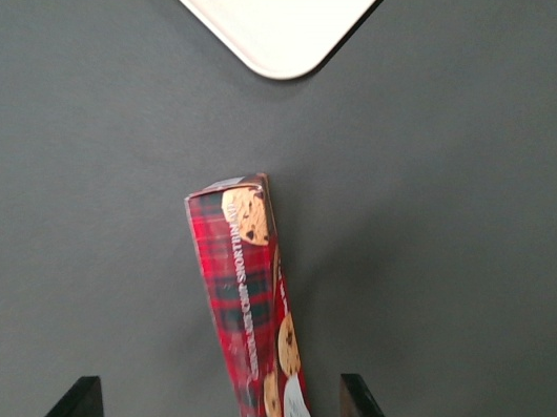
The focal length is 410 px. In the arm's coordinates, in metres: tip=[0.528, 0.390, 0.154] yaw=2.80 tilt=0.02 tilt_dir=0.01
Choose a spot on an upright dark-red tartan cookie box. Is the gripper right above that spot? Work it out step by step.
Upright dark-red tartan cookie box: at (245, 324)
Going straight down, the gripper lands at: (227, 322)
Offset right in the image ≈ 0.009 m
Offset up in the image ≈ 0.000 m
Image right, in the arm's axes = (cos(yaw), sin(yaw)) = (cos(2.80), sin(2.80)) = (-0.942, 0.335)
Image up, in the arm's axes = (-sin(yaw), cos(yaw)) = (-0.335, -0.942)
Move = offset right × image right + offset up × image up = 0.009 × (-0.942, 0.335) + 0.000 × (-0.335, -0.942) = (-0.008, 0.003) m
New position = tip + move = (0.528, 0.390) + (-0.008, 0.003) = (0.520, 0.393) m
Distance to move = √((-0.008)² + 0.003²) = 0.009 m
Lined up (within 0.02 m)? 0.009 < 0.02, so yes
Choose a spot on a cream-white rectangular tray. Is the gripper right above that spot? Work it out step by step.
Cream-white rectangular tray: at (283, 25)
Going straight down, the gripper lands at: (227, 322)
Offset right in the image ≈ 0.035 m
Offset up in the image ≈ 0.178 m
Image right, in the arm's axes = (cos(yaw), sin(yaw)) = (cos(2.80), sin(2.80)) = (-0.942, 0.335)
Image up, in the arm's axes = (-sin(yaw), cos(yaw)) = (-0.335, -0.942)
Move = offset right × image right + offset up × image up = 0.035 × (-0.942, 0.335) + 0.178 × (-0.335, -0.942) = (-0.093, -0.156) m
New position = tip + move = (0.528, 0.390) + (-0.093, -0.156) = (0.435, 0.234) m
Distance to move = √((-0.093)² + (-0.156)²) = 0.182 m
Lined up (within 0.02 m)? 0.182 ≥ 0.02, so no
